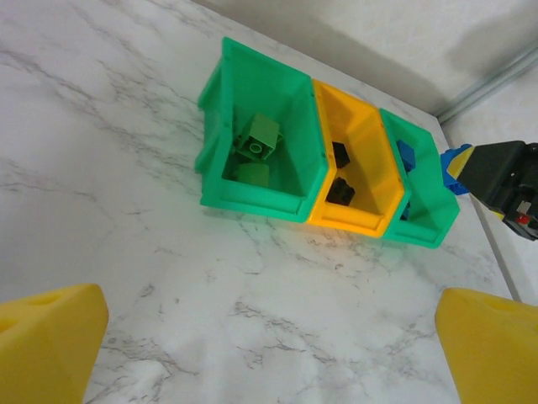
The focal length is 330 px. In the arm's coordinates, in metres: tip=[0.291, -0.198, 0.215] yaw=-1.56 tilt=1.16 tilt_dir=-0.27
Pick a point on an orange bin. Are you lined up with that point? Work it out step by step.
Orange bin: at (361, 193)
Spot straight below the gripper: (124, 363)
Error right in the picture ≈ 0.252 m
Error up in the picture ≈ 0.224 m
Picture right, in the arm's axes = (cos(yaw), sin(yaw)) = (cos(-1.56), sin(-1.56)) = (0.011, -1.000)
Picture up, in the arm's axes = (-sin(yaw), cos(yaw)) = (1.000, 0.011)
Move = error right × picture right + error up × picture up = 0.252 × (0.011, -1.000) + 0.224 × (1.000, 0.011) = (0.227, -0.250) m
Target = tip + move = (0.291, -0.198) + (0.227, -0.250) = (0.518, -0.448) m
Length of the move = √(0.227² + (-0.250)²) = 0.338 m
Lined up (within 0.02 m)? 0.338 ≥ 0.02, so no
